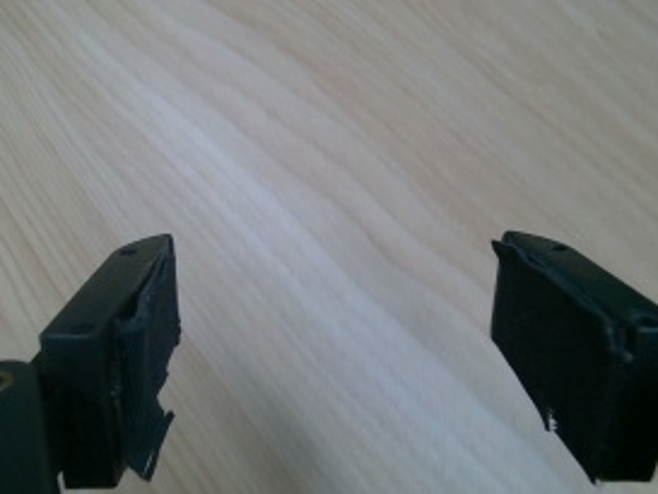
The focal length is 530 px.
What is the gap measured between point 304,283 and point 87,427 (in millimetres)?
106

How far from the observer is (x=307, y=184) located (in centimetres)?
18.5

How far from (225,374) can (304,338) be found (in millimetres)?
26

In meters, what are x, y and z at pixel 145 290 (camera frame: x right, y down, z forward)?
(-0.027, 0.006, 0.076)

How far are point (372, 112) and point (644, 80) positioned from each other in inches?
5.92

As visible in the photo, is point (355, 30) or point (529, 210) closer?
point (529, 210)

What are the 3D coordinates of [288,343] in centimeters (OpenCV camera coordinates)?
(-1.3, 2.9, 15.8)

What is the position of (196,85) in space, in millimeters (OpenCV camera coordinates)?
(-50, -61, 192)

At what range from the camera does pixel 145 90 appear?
7.27 inches

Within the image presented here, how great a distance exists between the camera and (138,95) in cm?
18.3

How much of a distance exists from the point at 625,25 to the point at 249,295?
10.02 inches

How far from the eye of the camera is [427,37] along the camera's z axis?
0.24 m

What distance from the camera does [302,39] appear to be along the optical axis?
0.22 metres

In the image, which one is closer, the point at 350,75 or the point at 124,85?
the point at 124,85

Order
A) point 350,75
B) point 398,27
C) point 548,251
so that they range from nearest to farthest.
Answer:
point 548,251
point 350,75
point 398,27

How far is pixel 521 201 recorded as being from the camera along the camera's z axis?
0.682ft

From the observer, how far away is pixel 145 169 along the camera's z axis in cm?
17.1

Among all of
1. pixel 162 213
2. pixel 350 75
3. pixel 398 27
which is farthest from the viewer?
pixel 398 27

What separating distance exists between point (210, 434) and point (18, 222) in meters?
0.09

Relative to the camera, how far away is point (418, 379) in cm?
16.5

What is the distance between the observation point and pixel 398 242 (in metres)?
0.18

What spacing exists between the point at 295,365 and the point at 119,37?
0.457 feet
